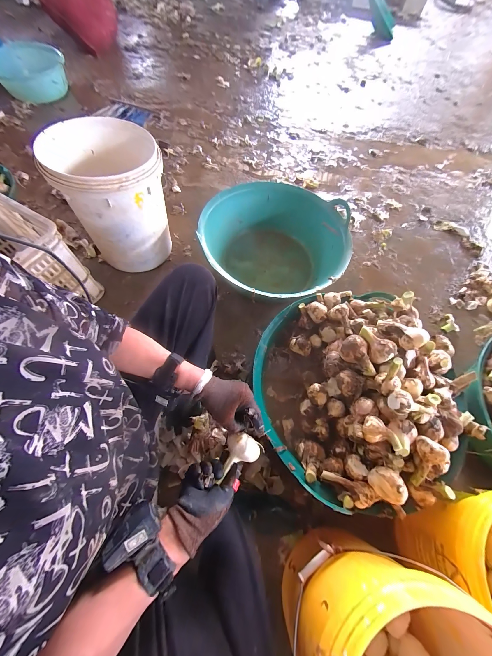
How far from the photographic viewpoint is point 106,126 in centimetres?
70.5

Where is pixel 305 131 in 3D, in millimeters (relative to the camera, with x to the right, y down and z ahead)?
(382, -1272, 1480)

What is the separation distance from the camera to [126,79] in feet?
5.171

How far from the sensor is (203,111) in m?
1.480

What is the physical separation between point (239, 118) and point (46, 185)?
3.837 feet

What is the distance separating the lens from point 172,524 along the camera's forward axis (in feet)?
1.047

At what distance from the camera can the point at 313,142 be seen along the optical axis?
1.362m

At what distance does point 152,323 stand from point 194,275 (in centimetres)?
13.6

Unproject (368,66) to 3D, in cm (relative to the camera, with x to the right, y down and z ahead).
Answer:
(94.2, -200.9, 175.9)

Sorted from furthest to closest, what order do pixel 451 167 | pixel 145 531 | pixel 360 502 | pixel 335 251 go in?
1. pixel 451 167
2. pixel 335 251
3. pixel 360 502
4. pixel 145 531

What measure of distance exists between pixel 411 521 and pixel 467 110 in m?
2.518

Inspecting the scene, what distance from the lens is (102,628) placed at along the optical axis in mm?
246

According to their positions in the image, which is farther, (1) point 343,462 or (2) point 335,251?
(2) point 335,251

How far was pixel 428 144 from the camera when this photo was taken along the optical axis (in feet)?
4.705

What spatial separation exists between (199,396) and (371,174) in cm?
151.6

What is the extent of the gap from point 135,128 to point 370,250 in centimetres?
98.3

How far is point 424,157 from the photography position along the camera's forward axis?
4.515ft

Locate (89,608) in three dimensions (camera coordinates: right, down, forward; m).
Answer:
(-0.176, 0.315, 0.257)

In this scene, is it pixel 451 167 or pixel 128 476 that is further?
pixel 451 167

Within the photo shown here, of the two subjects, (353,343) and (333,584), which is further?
(353,343)

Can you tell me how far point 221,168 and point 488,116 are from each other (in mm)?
1939

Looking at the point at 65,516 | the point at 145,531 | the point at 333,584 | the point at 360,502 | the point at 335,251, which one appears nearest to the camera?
the point at 65,516

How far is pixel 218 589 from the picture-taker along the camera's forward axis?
13.80 inches
